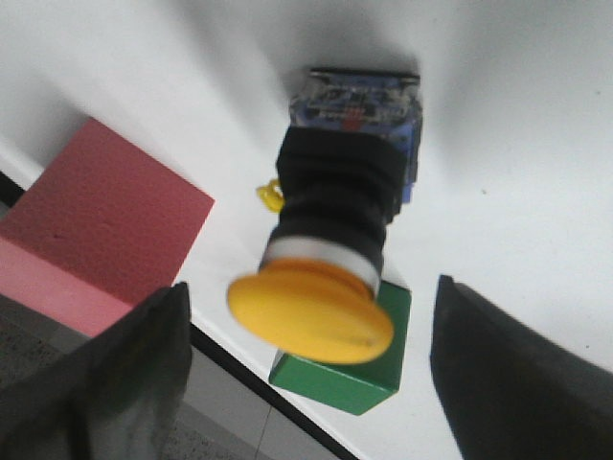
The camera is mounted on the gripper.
Input: Width across the yellow cap, please.
[a] 100mm
[b] 34mm
[c] 58mm
[d] 19mm
Output: b
Input: Quick one: depth of the yellow cap?
[a] 41mm
[b] 87mm
Output: b
